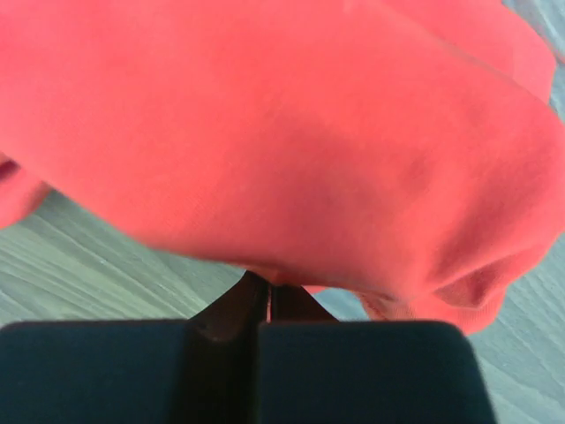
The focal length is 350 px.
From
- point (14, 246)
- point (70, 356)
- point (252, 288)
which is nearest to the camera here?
point (70, 356)

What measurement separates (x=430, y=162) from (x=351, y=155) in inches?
1.06

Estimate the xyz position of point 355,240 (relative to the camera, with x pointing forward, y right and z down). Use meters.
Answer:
(0.121, 0.024, 0.009)

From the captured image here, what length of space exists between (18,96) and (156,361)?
11.1cm

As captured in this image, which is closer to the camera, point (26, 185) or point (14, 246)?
point (26, 185)

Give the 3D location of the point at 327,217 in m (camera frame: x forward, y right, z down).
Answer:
(0.119, 0.014, 0.001)

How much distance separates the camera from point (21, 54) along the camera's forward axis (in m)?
0.103

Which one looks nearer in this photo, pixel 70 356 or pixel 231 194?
pixel 70 356

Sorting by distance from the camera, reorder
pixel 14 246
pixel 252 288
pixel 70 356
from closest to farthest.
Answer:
pixel 70 356, pixel 252 288, pixel 14 246

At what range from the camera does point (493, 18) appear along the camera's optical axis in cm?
10.7

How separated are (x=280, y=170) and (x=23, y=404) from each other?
93mm

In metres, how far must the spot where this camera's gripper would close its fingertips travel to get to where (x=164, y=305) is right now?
0.058

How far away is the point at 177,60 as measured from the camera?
0.355 ft

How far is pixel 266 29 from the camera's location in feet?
0.352

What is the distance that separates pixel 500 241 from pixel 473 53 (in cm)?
6.4

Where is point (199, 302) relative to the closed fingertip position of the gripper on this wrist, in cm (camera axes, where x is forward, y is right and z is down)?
(1.4, -3.5, 2.2)

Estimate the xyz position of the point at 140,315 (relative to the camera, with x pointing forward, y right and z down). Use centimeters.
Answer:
(16.7, -6.9, 4.9)

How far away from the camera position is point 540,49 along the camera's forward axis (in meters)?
0.111

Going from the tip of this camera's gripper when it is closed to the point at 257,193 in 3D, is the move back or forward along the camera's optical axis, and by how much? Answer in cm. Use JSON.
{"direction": "back", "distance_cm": 3.4}

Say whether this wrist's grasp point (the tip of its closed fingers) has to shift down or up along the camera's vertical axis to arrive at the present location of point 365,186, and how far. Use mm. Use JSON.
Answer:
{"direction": "up", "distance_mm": 29}

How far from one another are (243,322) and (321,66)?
0.266ft

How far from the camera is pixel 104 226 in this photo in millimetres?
143

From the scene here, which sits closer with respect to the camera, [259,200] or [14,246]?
[259,200]

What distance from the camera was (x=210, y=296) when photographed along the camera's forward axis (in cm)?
16.2

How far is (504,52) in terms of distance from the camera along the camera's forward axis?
0.363ft

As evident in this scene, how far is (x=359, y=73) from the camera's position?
0.365 feet

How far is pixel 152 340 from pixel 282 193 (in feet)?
0.283
